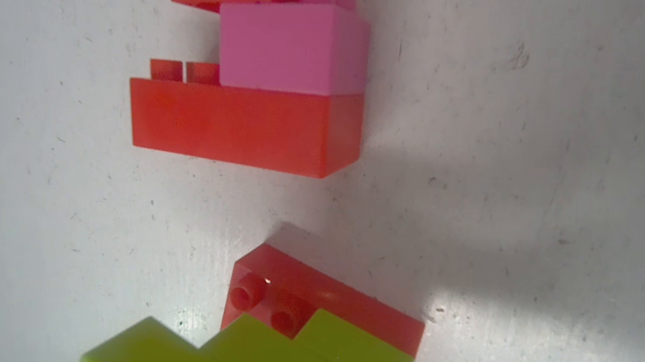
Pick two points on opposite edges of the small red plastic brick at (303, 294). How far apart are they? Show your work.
Physical span ≈ 5.3 cm
Opposite edges: (230, 283), (394, 308)
Span in pixels = √((394 - 230)² + (308 - 283)²) = 166 px
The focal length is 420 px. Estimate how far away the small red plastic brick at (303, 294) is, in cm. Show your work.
Depth = focal length × physical span / span in pixels = 420 × 5.3 / 166 = 13.4 cm
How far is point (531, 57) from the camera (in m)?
0.107
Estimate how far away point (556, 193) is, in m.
0.111
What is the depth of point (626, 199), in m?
0.106
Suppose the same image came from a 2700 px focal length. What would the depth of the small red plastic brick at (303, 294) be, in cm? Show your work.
Depth = focal length × physical span / span in pixels = 2700 × 5.3 / 166 = 86.2 cm
